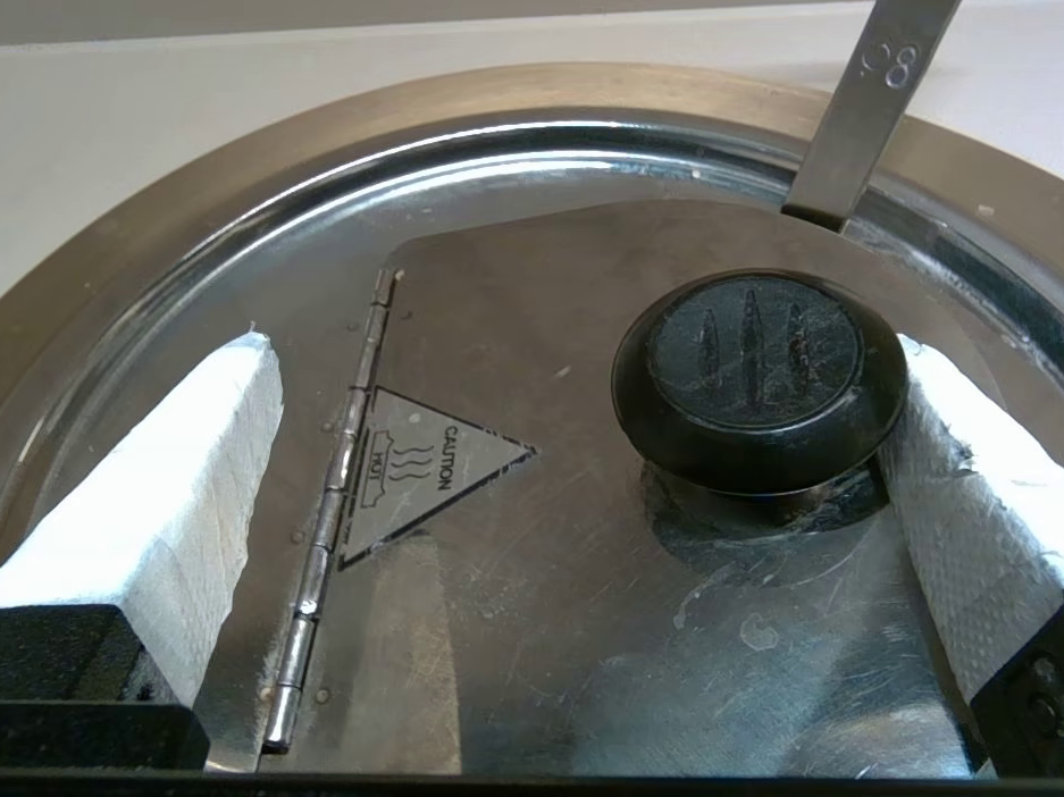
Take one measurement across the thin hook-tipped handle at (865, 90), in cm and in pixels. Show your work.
Actual span ≈ 1.5 cm
Endpoints: (842, 79), (904, 110)
Apparent span = sqrt((904 - 842)^2 + (110 - 79)^2) = 69 px
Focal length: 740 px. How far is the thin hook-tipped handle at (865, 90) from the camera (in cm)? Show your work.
Depth = focal length * actual span / apparent span = 740 * 1.5 / 69 = 16.1 cm
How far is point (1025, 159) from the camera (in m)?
0.195
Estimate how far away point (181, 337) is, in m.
0.171
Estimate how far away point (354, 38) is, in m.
0.250
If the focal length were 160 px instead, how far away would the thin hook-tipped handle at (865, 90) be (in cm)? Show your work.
Depth = focal length * actual span / apparent span = 160 * 1.5 / 69 = 3.5 cm
